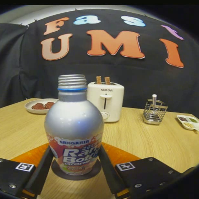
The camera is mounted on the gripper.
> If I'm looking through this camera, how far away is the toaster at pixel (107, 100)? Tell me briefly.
Looks like 34.8 centimeters.
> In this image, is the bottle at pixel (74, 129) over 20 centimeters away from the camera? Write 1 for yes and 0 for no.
0
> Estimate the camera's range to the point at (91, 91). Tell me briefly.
That's 35.1 centimeters.
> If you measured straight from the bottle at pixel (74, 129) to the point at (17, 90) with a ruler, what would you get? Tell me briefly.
I get 85.3 centimeters.
